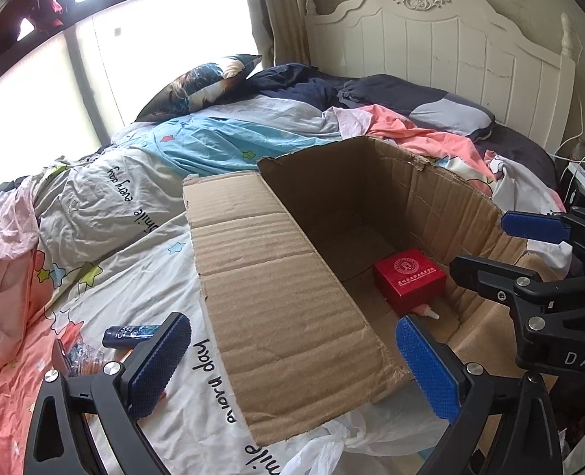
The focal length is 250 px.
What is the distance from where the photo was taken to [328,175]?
311 millimetres

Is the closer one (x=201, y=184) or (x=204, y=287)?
(x=204, y=287)

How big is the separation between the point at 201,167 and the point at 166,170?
8.0cm

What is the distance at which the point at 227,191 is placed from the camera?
0.219 m

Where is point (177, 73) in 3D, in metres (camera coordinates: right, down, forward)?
(-0.603, -0.873, 1.011)

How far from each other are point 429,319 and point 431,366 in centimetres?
22.9

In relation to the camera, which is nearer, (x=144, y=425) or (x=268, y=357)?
(x=268, y=357)

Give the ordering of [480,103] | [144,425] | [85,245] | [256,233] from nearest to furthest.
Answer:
1. [256,233]
2. [144,425]
3. [85,245]
4. [480,103]

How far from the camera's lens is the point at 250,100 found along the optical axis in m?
0.644

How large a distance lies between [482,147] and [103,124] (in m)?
1.583

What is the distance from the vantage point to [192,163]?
1.649ft

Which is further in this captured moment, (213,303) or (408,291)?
(408,291)

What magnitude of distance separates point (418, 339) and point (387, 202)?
0.274 meters

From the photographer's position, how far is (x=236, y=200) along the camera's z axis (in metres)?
0.207

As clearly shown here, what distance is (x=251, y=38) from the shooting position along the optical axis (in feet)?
3.457

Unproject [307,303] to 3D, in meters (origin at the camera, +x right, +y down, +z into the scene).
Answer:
(0.008, 0.036, 0.134)

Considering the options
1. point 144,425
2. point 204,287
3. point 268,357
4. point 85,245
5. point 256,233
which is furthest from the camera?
point 85,245

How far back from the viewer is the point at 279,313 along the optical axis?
0.126 metres

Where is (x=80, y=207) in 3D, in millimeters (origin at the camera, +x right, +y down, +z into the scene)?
(-457, -69, 393)

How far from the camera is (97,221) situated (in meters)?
0.399

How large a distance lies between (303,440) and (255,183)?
0.267 meters

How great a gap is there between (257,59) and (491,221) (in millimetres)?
944

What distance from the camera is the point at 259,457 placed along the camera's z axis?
7.21 inches
